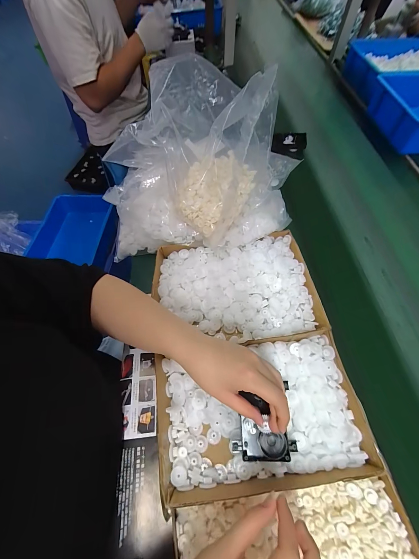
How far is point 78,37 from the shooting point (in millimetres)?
580

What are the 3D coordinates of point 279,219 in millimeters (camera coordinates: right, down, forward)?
(129, -110, 438)

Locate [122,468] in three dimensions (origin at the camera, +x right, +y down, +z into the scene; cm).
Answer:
(-11.9, 25.7, 32.4)

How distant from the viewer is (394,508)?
10.63 inches

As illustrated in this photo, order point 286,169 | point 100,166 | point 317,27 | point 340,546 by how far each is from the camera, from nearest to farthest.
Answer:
point 340,546 < point 286,169 < point 317,27 < point 100,166

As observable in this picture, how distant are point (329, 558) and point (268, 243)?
42.0 centimetres

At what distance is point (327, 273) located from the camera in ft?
2.310

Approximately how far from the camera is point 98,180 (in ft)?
4.879

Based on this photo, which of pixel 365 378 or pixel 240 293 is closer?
pixel 240 293

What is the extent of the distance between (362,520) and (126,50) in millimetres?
1067

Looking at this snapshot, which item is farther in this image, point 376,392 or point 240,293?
point 376,392

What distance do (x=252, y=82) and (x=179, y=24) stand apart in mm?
604

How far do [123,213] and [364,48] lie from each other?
0.907 meters

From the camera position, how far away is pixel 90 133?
897mm

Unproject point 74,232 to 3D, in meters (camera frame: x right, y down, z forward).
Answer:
(-0.602, -0.209, 1.056)

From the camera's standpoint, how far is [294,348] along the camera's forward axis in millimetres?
366

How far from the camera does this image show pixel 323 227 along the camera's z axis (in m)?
0.643

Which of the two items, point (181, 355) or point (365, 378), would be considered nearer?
point (181, 355)

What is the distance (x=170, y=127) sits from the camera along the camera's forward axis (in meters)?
0.414

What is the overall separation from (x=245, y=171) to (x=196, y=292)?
0.839 ft

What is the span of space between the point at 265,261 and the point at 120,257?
0.313 metres

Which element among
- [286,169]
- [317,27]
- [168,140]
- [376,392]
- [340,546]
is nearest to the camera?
[340,546]

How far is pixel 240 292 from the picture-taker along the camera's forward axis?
16.34 inches
